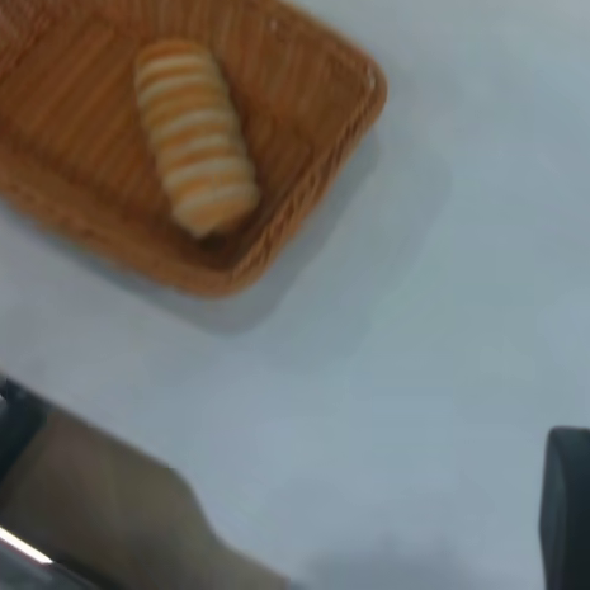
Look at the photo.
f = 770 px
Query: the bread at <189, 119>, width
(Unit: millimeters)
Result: Maybe 60 mm.
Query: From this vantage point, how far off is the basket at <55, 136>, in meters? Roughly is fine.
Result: That's 0.55 m.
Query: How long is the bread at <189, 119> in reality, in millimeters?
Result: I'd say 139 mm.
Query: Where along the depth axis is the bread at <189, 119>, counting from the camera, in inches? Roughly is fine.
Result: The bread at <189, 119> sits about 20 in away.
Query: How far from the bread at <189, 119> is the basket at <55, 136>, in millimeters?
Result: Estimated: 110 mm.
